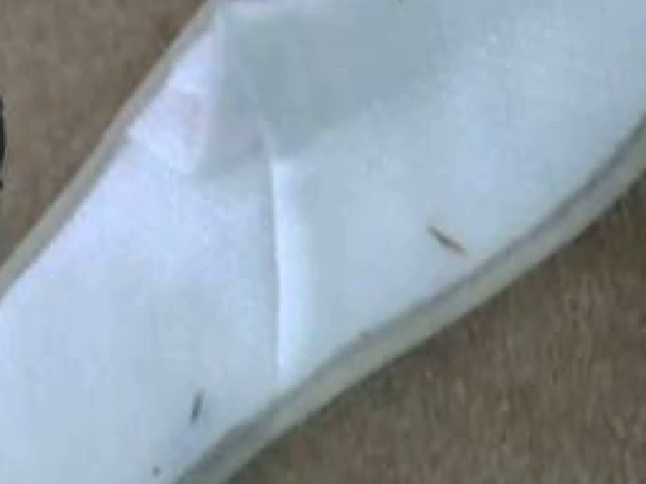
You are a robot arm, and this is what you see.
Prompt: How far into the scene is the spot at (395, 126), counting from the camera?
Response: 0.225m, roughly.

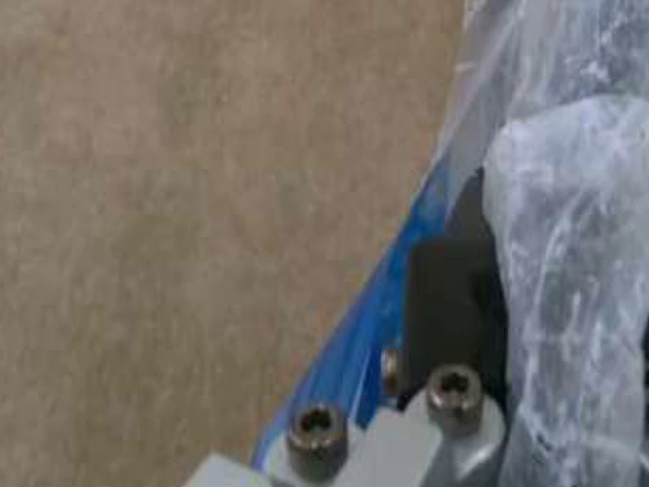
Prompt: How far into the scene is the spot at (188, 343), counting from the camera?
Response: 0.492m, roughly.

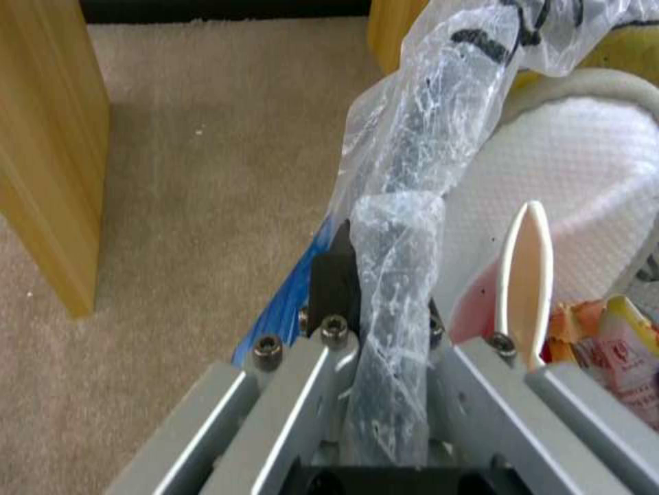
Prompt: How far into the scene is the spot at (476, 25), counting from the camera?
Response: 0.090m, roughly.

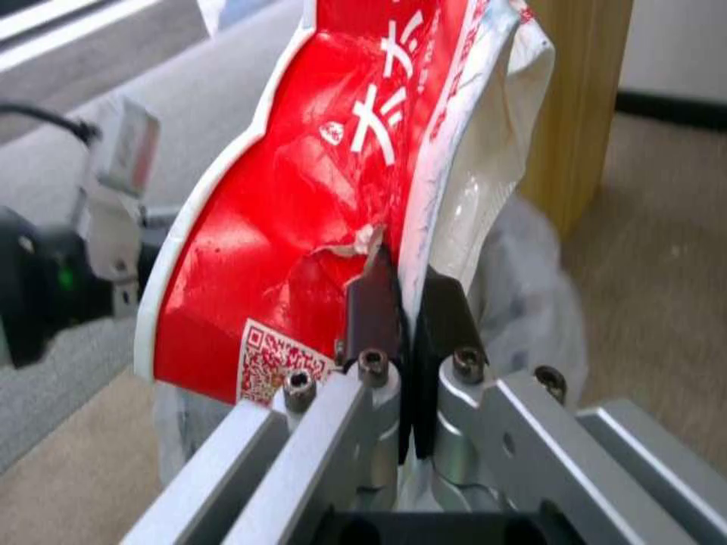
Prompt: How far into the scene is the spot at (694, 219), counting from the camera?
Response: 0.665m, roughly.

